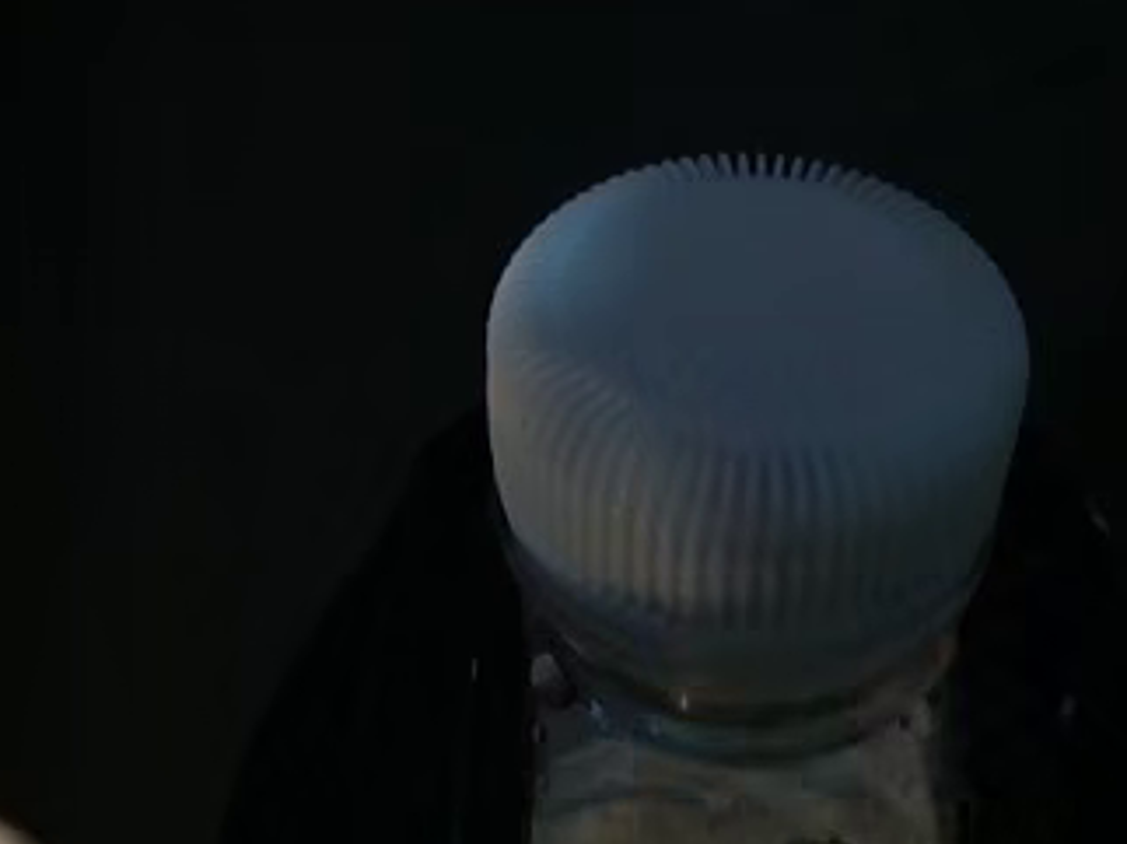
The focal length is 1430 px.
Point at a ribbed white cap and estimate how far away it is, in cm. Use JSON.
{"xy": [754, 362], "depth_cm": 7.1}
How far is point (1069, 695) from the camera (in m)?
0.071
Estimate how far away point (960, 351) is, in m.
0.072
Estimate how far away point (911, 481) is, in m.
0.068
